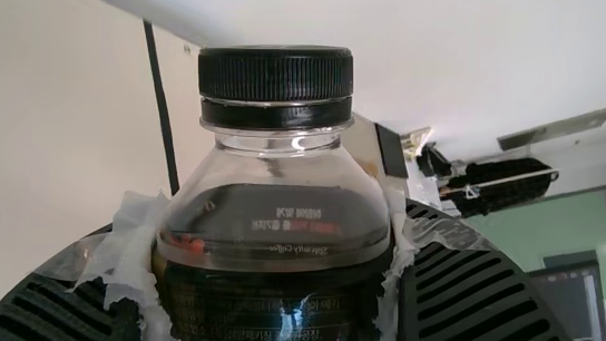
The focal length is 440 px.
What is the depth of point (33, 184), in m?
0.491
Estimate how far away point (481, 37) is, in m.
0.955
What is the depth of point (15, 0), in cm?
50.9
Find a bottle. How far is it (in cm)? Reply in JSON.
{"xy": [272, 259], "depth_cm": 9.0}
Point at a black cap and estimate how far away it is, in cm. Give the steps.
Pixel: (296, 87)
Edge pixels: (275, 46), (275, 129)
Size in pixels = 129 − 46 = 83 px
Physical size ≈ 1.7 cm
Distance = focal length × physical size / size in pixels = 440 × 1.7 / 83 = 9.0 cm
